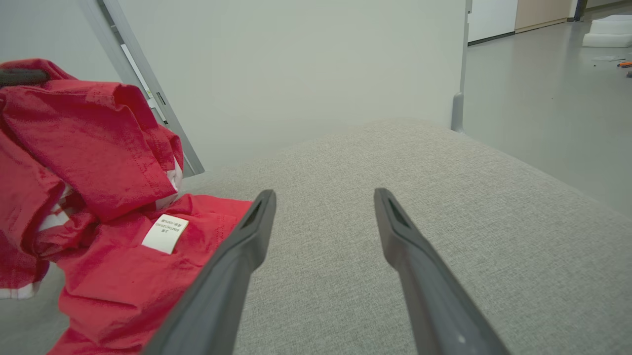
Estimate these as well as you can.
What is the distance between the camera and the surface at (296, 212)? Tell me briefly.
The surface at (296, 212) sits about 29.9 centimeters away.
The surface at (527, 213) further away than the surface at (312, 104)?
no
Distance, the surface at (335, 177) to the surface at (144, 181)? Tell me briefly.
They're about 22.8 centimeters apart.
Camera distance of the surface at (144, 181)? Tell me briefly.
24.9 centimeters, roughly.
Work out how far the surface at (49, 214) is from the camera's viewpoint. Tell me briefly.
It's 20.7 centimeters away.
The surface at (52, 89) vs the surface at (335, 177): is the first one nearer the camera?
yes
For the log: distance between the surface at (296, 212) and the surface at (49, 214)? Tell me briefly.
Roughly 23.4 centimeters.
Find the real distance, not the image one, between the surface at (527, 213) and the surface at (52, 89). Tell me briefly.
Roughly 46.4 centimeters.
